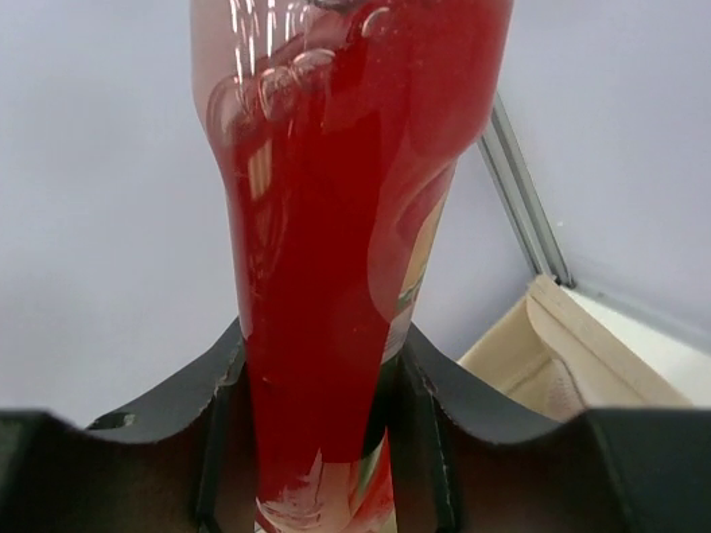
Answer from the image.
[INFO] distance between the surface at column 140, row 120 and the surface at column 400, row 195: 0.425 m.
[INFO] depth to the red bottle near column 333, row 248: 0.077 m.
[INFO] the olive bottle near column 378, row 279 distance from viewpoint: No olive bottle in this image.
